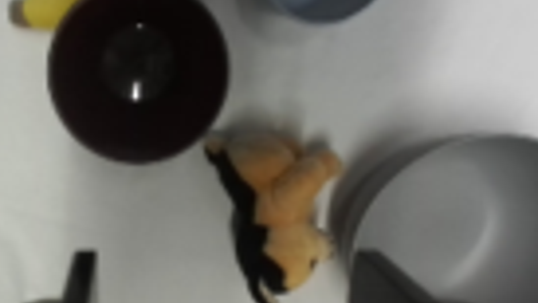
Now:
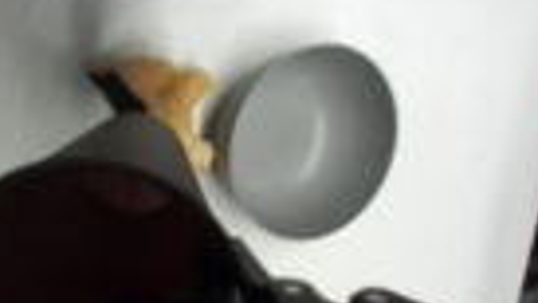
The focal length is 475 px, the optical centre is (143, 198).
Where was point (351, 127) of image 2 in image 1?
[535, 229]
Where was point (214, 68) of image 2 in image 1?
[350, 151]
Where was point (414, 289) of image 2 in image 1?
out of view
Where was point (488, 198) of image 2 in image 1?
out of view
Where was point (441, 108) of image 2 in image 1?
out of view
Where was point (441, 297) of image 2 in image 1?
out of view
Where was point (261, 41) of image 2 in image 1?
[417, 117]
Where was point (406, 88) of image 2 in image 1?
out of view
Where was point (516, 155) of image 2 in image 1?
out of view
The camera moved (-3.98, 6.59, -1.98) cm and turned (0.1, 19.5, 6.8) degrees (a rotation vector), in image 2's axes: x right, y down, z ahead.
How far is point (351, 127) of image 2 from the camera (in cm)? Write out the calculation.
Same point in image 1: (535, 229)
Lens distortion: small
Without the rotation = (535, 229) rotated by (-0.1, -19.5, -6.8) degrees = (317, 194)
Parallax in y = 194 − 127 = 67 px
Pixels from centre = 194 − 198 = -4 px
Depth = (focal length × move down − pixels from centre × move ahead) ÷ parallax = (475 × 6.59 − (-4) × (-1.98)) ÷ 67 = (3130.25 − 7.92) ÷ 67 = 3122.33 ÷ 67 = 46.6 cm
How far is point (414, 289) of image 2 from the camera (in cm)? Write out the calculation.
Same point in image 1: out of view, so can't triangulate
Depth ≈ 60.6 cm
